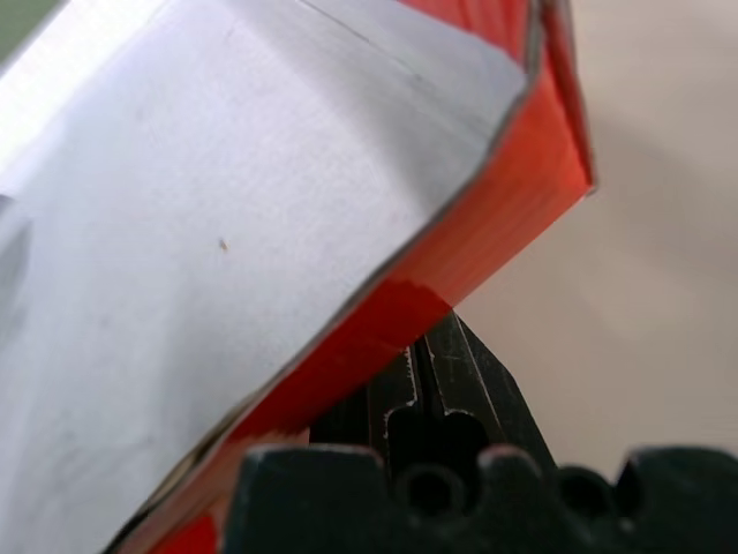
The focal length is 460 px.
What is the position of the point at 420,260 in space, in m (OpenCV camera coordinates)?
(0.010, -0.003, 0.088)

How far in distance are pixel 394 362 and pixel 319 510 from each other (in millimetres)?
30

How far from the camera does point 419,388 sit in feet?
0.23

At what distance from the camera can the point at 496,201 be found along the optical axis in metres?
0.09

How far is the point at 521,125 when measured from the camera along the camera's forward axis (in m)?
0.10

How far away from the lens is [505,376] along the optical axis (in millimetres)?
75

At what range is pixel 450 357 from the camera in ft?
0.26

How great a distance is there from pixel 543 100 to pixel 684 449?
0.09m

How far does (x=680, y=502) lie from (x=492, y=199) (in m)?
0.06

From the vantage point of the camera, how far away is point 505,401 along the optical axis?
6.8cm

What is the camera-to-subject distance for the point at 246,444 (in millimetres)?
72

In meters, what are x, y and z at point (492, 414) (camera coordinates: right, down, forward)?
(0.018, 0.020, 0.065)

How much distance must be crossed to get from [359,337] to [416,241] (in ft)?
0.08

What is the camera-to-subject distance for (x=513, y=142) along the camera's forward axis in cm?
9.5

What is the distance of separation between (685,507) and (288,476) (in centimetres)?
4.4

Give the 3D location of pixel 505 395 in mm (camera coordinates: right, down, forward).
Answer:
(21, 18, 69)

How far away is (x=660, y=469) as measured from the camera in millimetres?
53
